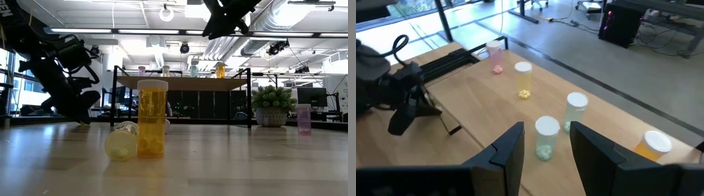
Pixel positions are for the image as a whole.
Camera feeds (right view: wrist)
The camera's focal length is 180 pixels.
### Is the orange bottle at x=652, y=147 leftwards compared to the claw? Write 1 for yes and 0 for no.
0

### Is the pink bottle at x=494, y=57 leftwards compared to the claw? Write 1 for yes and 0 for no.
1

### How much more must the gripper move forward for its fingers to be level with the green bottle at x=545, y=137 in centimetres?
7

